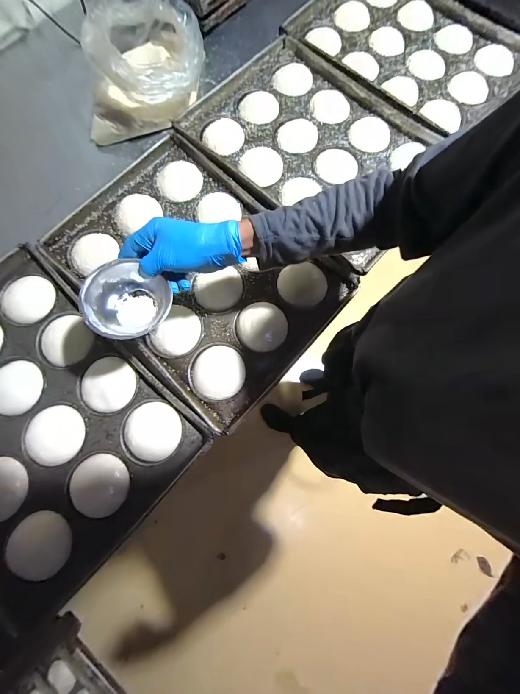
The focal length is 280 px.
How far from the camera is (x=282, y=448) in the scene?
4.567 feet

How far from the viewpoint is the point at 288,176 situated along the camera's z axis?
585 mm

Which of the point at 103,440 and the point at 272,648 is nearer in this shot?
the point at 103,440

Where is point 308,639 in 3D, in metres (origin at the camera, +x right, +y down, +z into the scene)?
(0.192, 1.177, 1.160)

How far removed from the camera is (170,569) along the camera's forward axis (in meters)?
1.104

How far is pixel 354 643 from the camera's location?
1157 mm

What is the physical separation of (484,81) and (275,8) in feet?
2.006

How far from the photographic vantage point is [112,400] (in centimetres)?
48.4

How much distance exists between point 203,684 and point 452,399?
1498 mm

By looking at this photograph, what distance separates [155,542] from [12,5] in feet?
5.374

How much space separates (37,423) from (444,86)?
43.75 inches

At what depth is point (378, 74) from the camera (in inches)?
25.21

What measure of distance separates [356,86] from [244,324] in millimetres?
605

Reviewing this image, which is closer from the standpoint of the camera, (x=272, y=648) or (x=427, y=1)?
(x=427, y=1)

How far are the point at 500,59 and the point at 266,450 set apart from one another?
148.9 centimetres

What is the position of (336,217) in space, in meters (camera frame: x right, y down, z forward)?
(0.092, -0.159, 0.337)

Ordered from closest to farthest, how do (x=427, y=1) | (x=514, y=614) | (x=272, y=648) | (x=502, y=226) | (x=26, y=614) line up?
1. (x=502, y=226)
2. (x=514, y=614)
3. (x=26, y=614)
4. (x=427, y=1)
5. (x=272, y=648)

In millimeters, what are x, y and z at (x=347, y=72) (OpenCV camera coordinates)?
(196, -618, 613)

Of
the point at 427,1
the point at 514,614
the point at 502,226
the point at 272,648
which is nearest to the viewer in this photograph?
the point at 502,226

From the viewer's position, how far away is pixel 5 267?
1.699 feet

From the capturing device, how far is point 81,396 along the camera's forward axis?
1.585ft

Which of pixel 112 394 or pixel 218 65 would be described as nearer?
pixel 112 394

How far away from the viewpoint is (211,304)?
1.743ft
